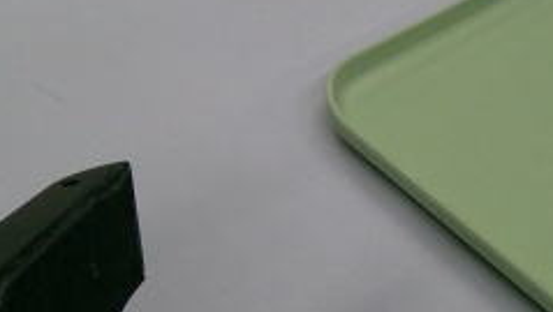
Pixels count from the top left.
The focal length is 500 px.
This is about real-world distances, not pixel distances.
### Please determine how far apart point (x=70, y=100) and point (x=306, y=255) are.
Around 12.7 centimetres.

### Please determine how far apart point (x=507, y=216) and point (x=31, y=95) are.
Around 20.6 centimetres.

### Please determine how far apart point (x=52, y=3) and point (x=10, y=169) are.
Around 11.4 centimetres.

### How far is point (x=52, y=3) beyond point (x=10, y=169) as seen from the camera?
Around 7.5 centimetres.

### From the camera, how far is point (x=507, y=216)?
Around 18.3 centimetres.

